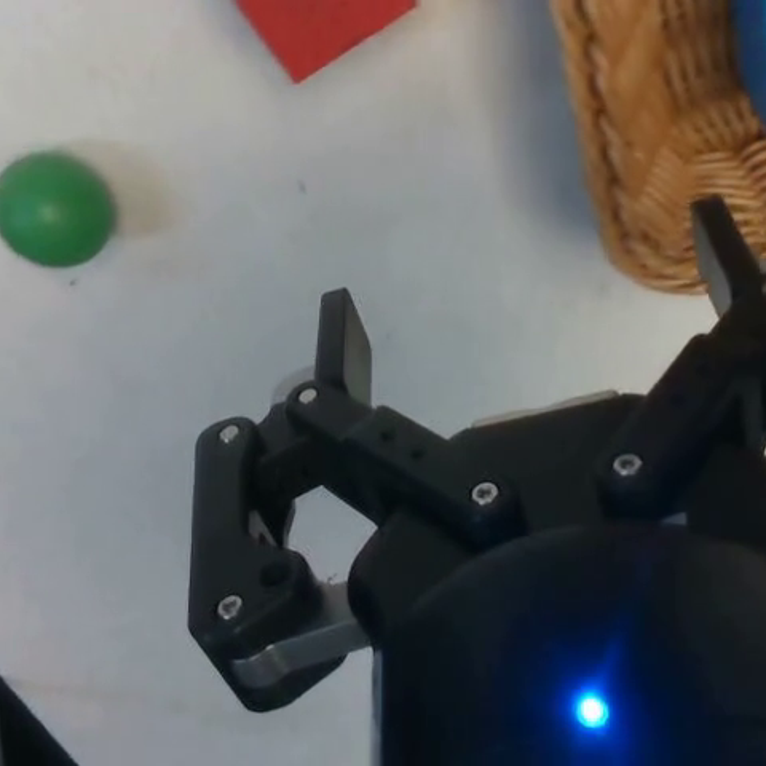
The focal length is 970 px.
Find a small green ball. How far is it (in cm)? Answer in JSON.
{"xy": [55, 206], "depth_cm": 36.1}
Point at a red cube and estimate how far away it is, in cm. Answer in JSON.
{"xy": [323, 27], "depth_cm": 30.1}
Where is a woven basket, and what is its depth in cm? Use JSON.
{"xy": [642, 176], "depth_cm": 33.4}
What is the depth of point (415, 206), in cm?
39.7
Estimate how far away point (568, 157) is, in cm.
38.1
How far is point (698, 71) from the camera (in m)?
0.344
